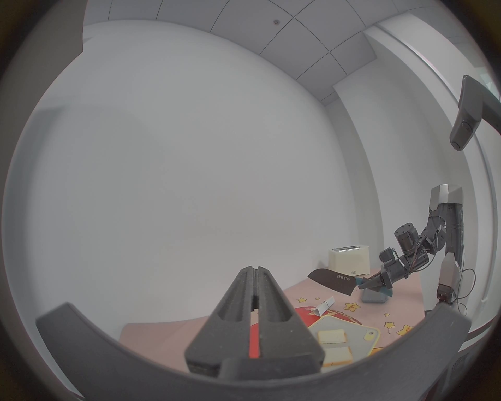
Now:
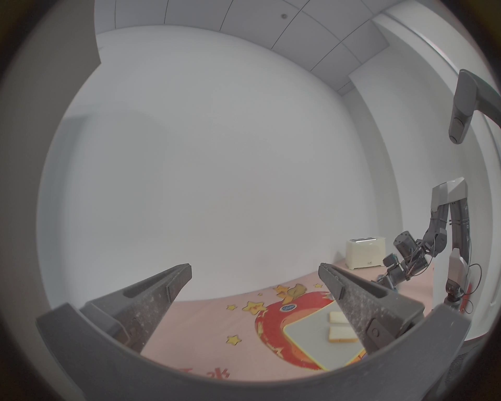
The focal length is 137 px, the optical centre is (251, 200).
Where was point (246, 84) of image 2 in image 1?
[231, 85]
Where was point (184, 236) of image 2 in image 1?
[151, 248]
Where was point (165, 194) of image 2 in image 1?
[131, 199]
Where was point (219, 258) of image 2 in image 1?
[192, 274]
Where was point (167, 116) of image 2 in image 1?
[141, 111]
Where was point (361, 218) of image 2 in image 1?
[342, 226]
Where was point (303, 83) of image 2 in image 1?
[288, 91]
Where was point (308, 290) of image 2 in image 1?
[293, 305]
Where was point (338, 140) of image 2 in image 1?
[320, 148]
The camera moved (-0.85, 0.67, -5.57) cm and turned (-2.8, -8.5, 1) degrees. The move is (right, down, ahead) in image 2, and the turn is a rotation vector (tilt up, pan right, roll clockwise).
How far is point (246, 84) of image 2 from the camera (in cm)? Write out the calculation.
Match in image 1: (231, 85)
Lens distortion: too large to triangulate
Estimated depth ≈ 74.6 cm
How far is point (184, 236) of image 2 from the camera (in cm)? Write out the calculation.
Match in image 1: (151, 248)
Lens distortion: too large to triangulate
Estimated depth ≈ 46.1 cm
